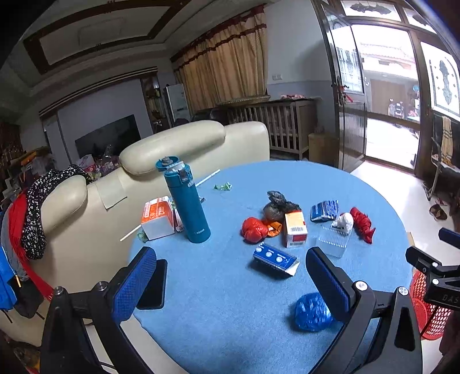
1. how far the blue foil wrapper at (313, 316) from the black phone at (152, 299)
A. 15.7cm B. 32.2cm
B
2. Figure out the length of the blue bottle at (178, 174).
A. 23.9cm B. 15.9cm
A
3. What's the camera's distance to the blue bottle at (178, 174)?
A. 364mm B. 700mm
A
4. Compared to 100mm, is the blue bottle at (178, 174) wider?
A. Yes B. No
B
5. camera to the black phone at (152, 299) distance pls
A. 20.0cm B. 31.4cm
B
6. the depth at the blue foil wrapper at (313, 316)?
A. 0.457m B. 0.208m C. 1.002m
B
